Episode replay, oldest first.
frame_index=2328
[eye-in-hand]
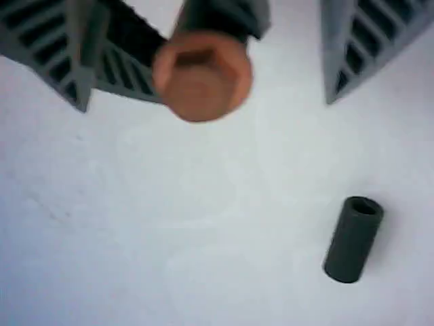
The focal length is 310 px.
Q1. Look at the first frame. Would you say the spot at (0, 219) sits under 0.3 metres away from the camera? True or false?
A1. True

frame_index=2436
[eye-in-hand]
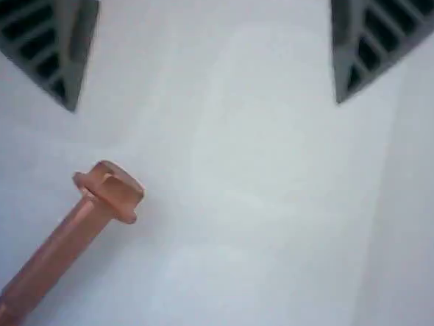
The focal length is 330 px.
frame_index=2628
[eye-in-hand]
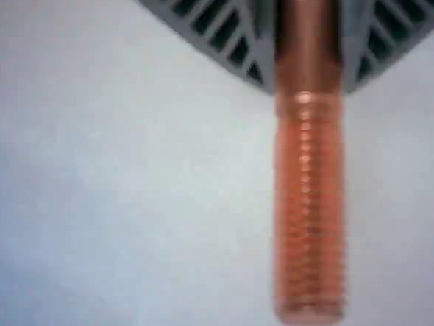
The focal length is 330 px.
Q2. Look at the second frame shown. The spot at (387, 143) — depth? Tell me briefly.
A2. Its depth is about 0.218 metres.

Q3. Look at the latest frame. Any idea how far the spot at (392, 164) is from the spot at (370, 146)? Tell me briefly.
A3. I get 0.012 metres.

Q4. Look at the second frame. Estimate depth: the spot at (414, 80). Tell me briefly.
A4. I'd say 0.217 metres.

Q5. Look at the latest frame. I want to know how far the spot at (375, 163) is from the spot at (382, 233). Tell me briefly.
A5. approx 0.036 metres

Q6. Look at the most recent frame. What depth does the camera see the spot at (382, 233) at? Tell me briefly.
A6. I'd estimate 0.157 metres.

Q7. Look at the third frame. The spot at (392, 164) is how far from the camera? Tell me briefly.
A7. It's 0.144 metres away.

